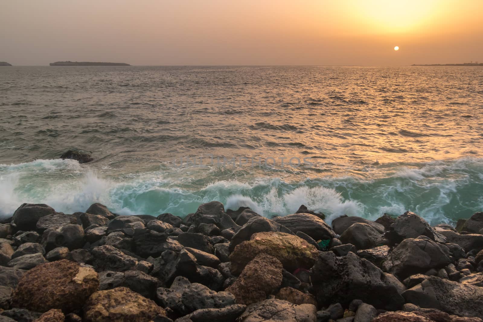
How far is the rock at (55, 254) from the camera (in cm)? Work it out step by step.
Edge pixels: (45, 257), (69, 250)
Actual size ≈ 40.3 cm
Size in pixels = √((69 - 45)² + (257 - 250)²) = 25 px
Focal length ≈ 300 px
Distance = focal length · actual size / size in pixels = 300 · 40.3 / 25 = 483.6 cm
